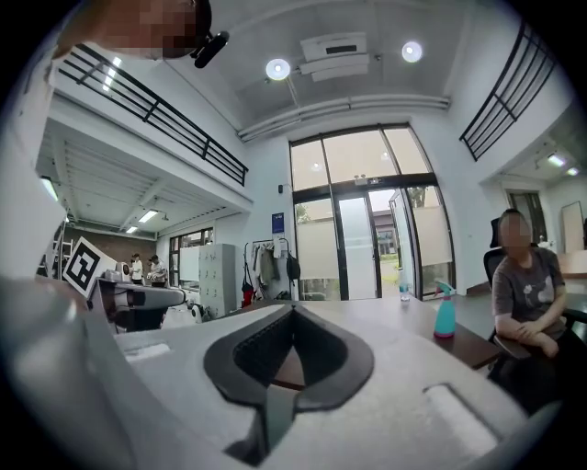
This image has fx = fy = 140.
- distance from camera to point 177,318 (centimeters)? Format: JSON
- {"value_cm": 241.7}
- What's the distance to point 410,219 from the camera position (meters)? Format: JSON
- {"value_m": 2.301}
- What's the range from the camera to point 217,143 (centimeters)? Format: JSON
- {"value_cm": 243.4}
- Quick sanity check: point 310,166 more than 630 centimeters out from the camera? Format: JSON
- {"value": false}
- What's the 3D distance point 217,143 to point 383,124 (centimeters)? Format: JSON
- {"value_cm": 409.6}
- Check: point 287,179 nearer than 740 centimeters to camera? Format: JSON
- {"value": true}
